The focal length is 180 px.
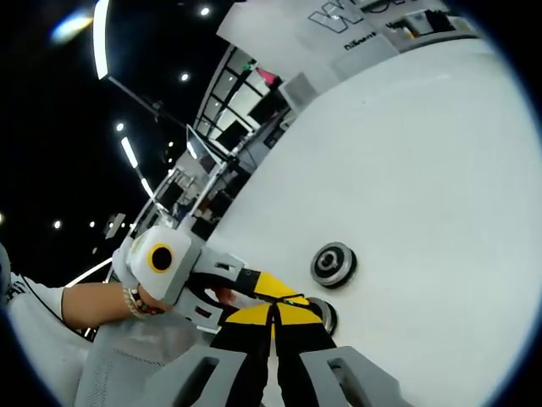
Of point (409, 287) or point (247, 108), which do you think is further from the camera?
point (247, 108)

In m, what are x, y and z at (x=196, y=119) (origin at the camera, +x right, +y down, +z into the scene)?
(-2.092, -2.633, 4.071)

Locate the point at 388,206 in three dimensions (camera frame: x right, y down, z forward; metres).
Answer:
(0.118, -0.010, 0.157)

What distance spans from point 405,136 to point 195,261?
1.053 feet

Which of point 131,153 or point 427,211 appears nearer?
point 427,211

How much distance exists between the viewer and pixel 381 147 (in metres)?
0.216

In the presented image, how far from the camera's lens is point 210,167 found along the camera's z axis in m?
0.816

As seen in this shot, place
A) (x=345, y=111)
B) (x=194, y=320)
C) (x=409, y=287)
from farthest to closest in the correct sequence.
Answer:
1. (x=345, y=111)
2. (x=194, y=320)
3. (x=409, y=287)

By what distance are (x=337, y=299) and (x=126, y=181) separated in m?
5.055

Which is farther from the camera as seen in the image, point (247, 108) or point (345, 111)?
point (247, 108)

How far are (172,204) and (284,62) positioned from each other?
336.3cm

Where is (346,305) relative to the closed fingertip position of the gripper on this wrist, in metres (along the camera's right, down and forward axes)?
(0.058, 0.014, 0.003)

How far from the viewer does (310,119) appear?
65.2cm

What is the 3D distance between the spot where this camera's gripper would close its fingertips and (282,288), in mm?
16

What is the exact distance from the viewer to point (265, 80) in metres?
1.928

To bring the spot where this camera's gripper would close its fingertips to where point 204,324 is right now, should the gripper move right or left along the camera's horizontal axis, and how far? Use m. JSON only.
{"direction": "left", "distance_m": 0.067}

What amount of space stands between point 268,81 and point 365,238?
2.579m

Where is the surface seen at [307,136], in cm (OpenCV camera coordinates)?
(10.8, -25.1, 51.5)

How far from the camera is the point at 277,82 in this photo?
6.416 feet

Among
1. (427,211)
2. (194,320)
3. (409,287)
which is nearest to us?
(409,287)

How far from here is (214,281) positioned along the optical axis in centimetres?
16.9

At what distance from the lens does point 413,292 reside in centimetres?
9.1

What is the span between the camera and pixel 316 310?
12.7 cm

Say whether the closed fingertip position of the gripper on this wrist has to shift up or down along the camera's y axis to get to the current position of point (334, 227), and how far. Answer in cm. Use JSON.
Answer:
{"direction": "up", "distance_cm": 4.8}

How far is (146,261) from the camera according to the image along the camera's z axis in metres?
0.130

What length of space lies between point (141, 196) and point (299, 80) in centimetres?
538.9

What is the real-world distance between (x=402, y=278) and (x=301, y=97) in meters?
1.798
